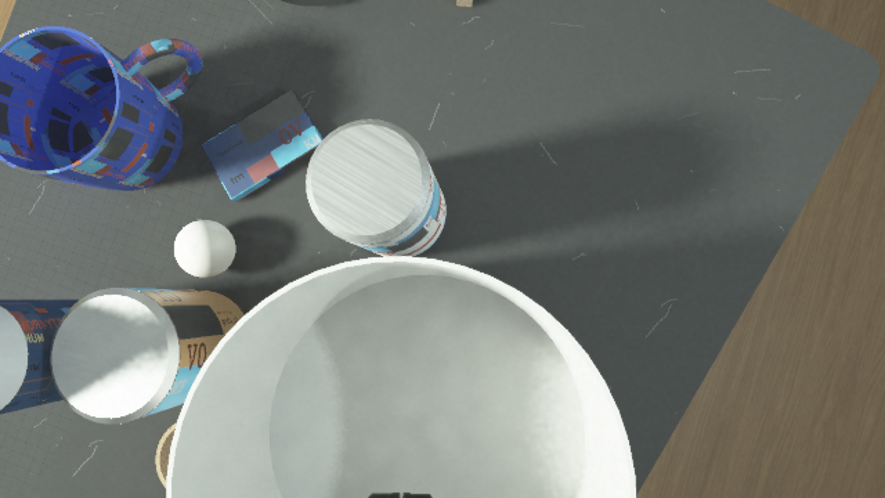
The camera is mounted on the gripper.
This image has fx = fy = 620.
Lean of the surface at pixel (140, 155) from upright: 3°
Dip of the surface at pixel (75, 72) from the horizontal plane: 86°
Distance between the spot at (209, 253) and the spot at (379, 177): 15.9 cm
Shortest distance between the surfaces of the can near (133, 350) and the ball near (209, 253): 0.9 cm
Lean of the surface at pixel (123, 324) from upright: 90°
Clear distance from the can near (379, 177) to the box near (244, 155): 4.0 cm
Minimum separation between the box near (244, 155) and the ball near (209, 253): 1.9 cm
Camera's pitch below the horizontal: 83°
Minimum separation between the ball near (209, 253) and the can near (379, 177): 8.3 cm
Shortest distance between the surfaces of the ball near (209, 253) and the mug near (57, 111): 4.7 cm
